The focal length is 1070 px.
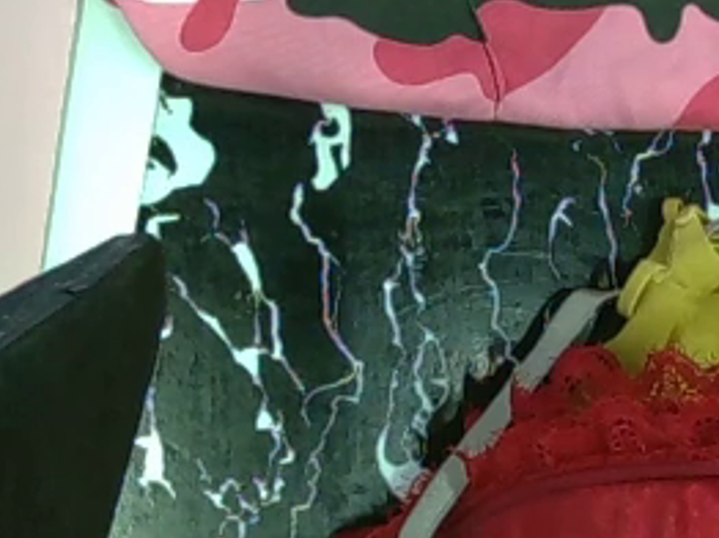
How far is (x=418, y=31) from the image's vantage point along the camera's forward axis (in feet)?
1.15

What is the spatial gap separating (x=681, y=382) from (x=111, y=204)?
0.617ft

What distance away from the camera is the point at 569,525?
0.29 metres

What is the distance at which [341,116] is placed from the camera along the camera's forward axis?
0.37 meters

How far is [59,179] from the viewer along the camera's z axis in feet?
1.16

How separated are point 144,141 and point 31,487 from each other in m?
0.26

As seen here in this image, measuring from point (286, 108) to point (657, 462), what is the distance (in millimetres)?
169

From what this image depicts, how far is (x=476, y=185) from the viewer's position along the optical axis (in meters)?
0.37

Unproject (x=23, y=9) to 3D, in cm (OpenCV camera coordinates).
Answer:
(-10.8, -8.4, 35.1)

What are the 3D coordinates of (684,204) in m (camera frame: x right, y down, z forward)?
(0.116, -0.023, 0.372)

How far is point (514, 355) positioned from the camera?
36.9 centimetres

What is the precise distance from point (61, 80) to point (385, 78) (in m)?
0.10

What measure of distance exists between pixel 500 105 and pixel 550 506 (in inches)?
5.23

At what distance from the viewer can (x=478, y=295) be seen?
36.9 centimetres

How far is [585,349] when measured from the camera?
0.33 metres

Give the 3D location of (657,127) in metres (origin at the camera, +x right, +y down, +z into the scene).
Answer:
(0.105, -0.049, 0.366)

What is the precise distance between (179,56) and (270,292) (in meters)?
0.08

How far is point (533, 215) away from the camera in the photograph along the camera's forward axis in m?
0.37
